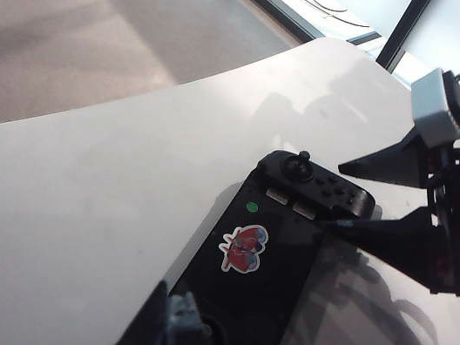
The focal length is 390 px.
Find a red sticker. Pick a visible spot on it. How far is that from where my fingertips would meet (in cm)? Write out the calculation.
Where the fingertips would meet: pixel (170, 296), depth ≈ 9.5 cm
Red sticker: pixel (242, 246), depth ≈ 30.5 cm
Ahead = object depth - fingertip depth = 30.5 - 9.5 = 21.0 cm
Right of the fingertips ≈ 3.5 cm
Down from the fingertips ≈ 4.6 cm
Distance = sqrt(ahead^2 + right^2 + down^2) = sqrt(21.0^2 + 3.5^2 + 4.6^2) = 21.8 cm
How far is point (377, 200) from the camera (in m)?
0.40
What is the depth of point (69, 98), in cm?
136.8
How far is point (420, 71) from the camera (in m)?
1.53
